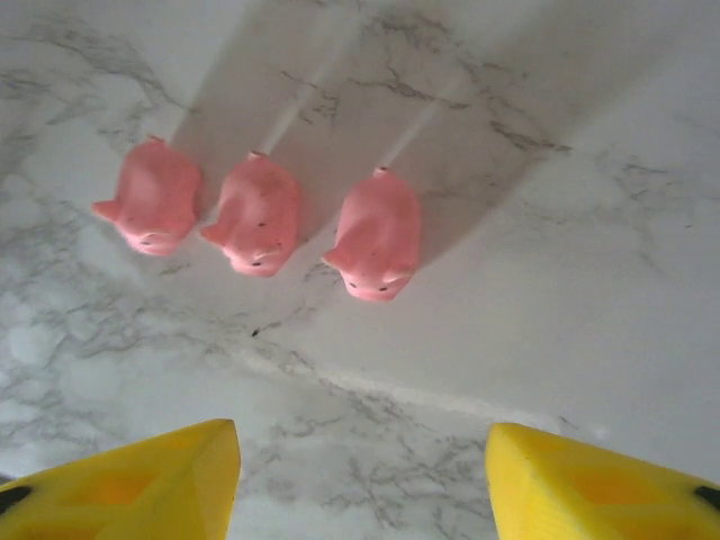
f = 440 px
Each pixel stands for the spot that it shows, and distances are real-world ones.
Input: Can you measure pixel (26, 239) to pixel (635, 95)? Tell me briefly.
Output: About 27.5 cm, straight-line.
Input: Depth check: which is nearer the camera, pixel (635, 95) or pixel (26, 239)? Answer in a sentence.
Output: Pixel (635, 95) is nearer the lens.
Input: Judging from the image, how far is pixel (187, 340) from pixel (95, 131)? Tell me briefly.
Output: Best guess: 10.5 cm.
